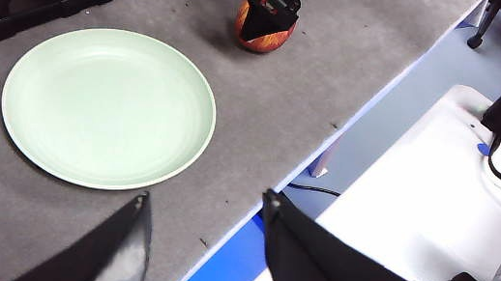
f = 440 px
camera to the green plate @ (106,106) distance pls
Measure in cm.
About 44.1 cm from the camera.
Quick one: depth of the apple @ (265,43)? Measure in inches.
The apple @ (265,43) sits about 21.1 in away.
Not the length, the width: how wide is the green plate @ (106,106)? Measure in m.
Around 0.199 m, I'd say.
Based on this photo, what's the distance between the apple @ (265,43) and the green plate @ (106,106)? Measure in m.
roughly 0.211 m
